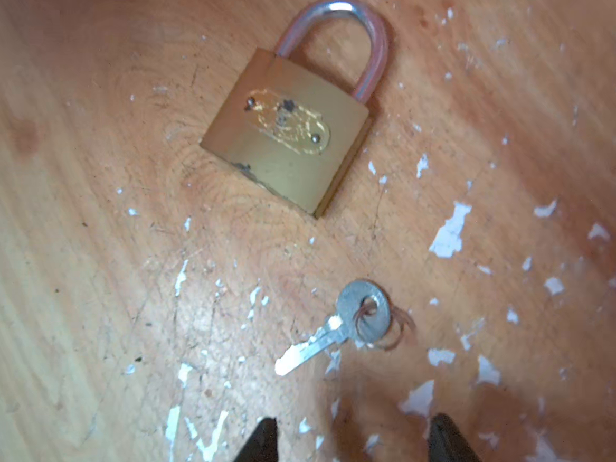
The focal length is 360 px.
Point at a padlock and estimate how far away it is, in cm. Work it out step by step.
Location: (287, 130)
Endpoints: (258, 183), (362, 2)
Apparent size = √((362 − 258)² + (183 − 2)²) = 209 px
Real size ≈ 7.3 cm
Distance from the camera = focal length × real size / apparent size = 360 × 7.3 / 209 = 12.6 cm
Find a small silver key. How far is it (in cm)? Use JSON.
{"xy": [347, 324], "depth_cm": 12.3}
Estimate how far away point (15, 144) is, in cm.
14.6
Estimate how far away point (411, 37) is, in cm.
13.7
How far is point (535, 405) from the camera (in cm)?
11.5
